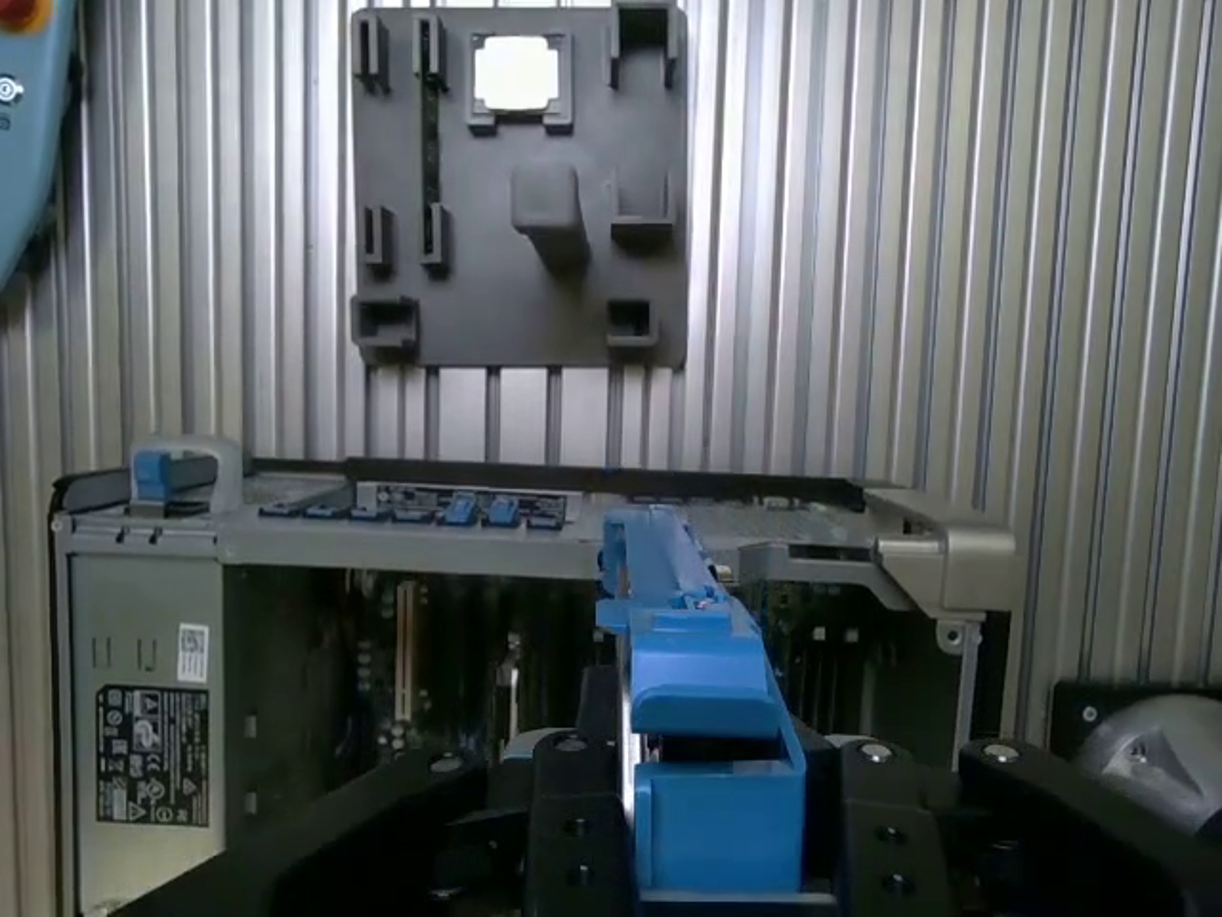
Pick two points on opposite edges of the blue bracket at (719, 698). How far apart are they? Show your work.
Real span ≈ 2.2 cm
Edge pixels: (630, 713), (778, 689)
Span in the image = sqrt((778 - 630)^2 + (713 - 689)^2) = 150 px
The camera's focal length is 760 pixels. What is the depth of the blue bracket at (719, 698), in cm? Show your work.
Distance = focal length * real span / span in the image = 760 * 2.2 / 150 = 11.1 cm
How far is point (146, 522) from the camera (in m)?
0.319
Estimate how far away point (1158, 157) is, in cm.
47.1
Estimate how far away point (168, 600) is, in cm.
32.5
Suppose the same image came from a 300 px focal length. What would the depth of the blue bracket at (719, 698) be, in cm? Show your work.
Distance = focal length * real span / span in the image = 300 * 2.2 / 150 = 4.4 cm
